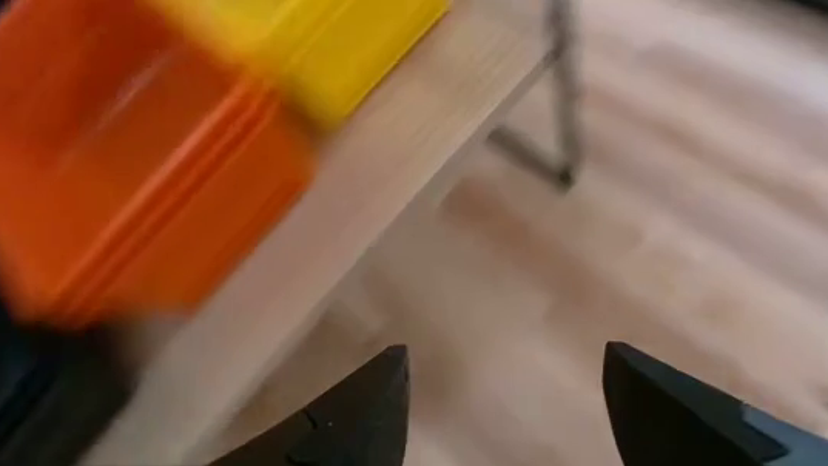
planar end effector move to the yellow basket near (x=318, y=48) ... 6.9 cm to the left; 7.2 cm up
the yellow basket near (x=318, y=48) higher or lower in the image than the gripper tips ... higher
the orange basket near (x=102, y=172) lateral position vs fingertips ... 20.6 cm to the left
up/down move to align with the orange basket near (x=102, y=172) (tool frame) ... 1.6 cm up
